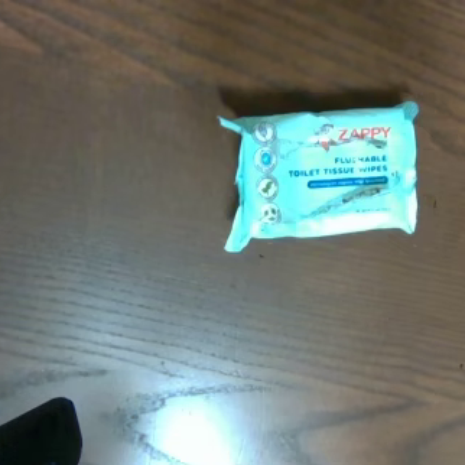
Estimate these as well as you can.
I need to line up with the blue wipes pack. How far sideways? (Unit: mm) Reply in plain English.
Close to 17mm right.

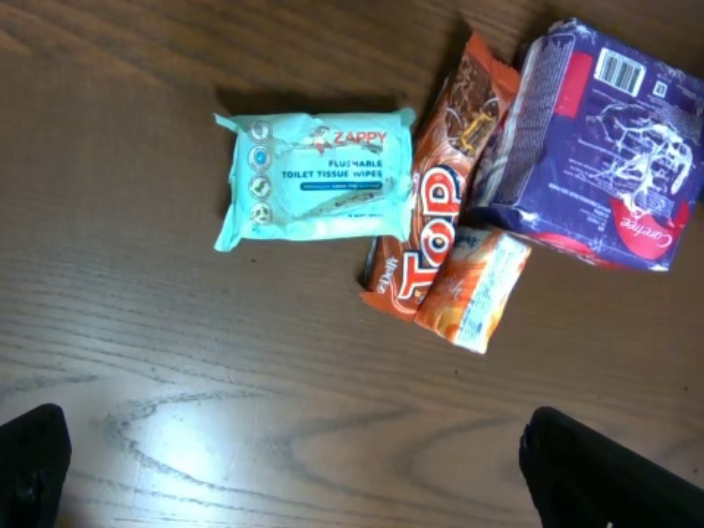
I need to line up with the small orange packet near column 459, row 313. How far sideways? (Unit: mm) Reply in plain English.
Close to 101mm right.

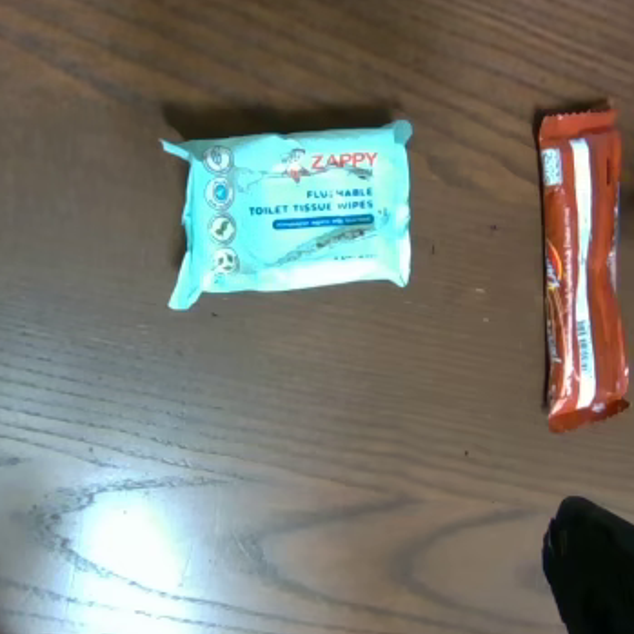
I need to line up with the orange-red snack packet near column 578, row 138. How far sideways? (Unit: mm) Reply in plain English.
Close to 179mm right.

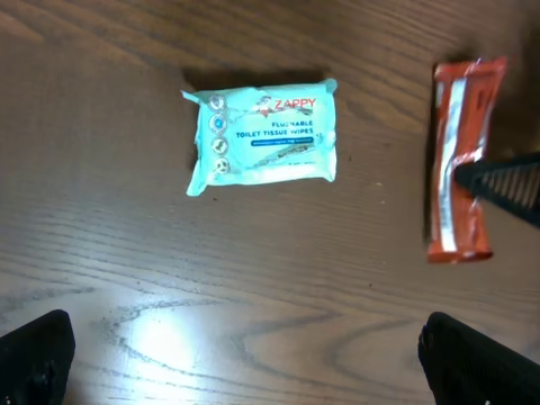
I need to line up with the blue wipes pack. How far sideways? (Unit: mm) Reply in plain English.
Close to 17mm right.

